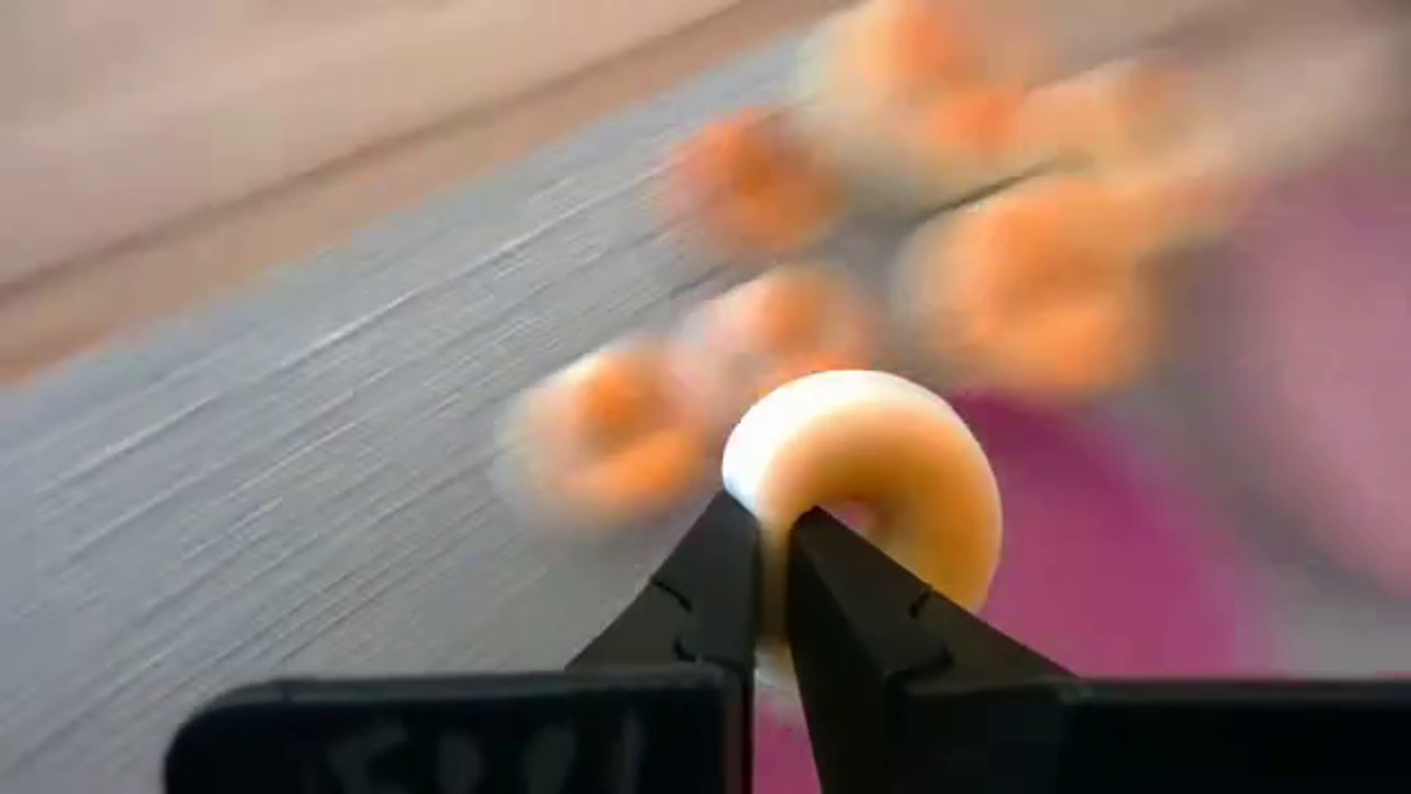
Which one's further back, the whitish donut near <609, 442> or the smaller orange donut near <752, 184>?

smaller orange donut

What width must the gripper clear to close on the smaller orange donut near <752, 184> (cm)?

5.2

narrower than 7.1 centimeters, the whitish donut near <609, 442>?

yep

